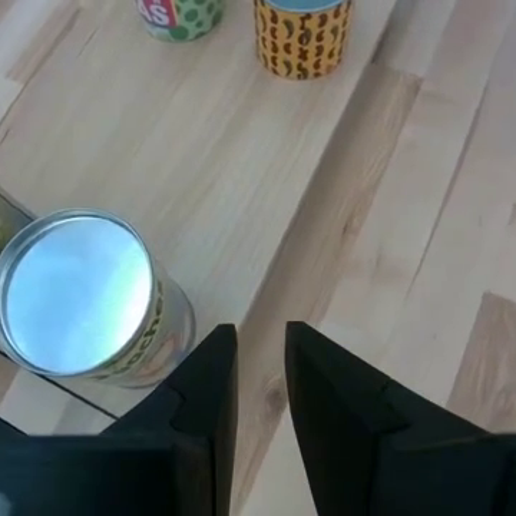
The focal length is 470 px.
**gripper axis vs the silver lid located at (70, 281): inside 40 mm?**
no

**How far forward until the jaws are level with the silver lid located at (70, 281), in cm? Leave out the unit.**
7.5

